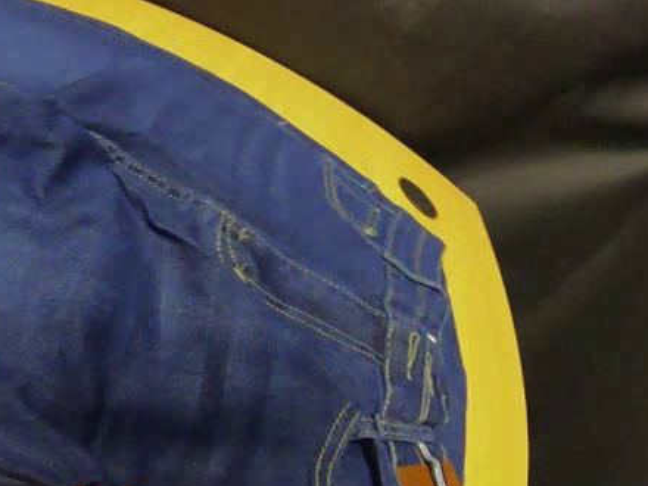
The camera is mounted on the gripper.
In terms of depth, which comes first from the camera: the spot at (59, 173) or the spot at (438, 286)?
The spot at (59, 173).
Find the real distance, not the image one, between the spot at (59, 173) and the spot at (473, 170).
607mm.
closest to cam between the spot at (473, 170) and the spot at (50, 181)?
The spot at (50, 181).
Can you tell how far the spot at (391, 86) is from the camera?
585mm.
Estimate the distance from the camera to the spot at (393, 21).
525mm.
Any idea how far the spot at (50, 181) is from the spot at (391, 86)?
488mm.
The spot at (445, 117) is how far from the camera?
621mm.
